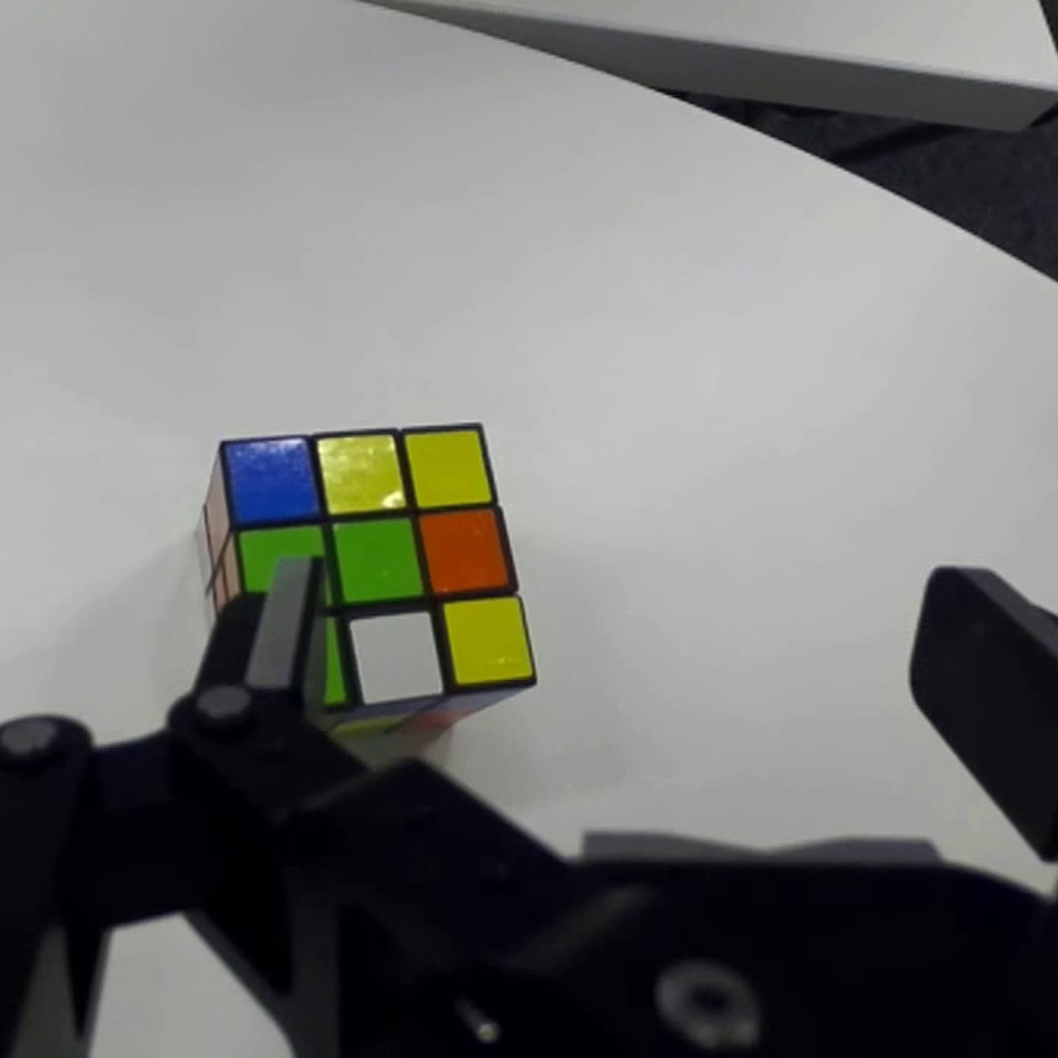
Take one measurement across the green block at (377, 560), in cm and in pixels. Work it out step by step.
Actual span ~ 1.5 cm
Opposite edges: (374, 521), (382, 601)
Span in the image = sqrt((382 - 374)**2 + (601 - 521)**2) = 80 px
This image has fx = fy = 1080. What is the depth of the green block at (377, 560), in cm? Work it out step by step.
Distance = focal length * actual span / span in the image = 1080 * 1.5 / 80 = 20.2 cm
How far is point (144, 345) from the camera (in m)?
0.262
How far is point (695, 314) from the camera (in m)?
0.307
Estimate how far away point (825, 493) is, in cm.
29.6
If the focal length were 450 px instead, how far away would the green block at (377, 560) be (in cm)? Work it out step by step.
Distance = focal length * actual span / span in the image = 450 * 1.5 / 80 = 8.4 cm
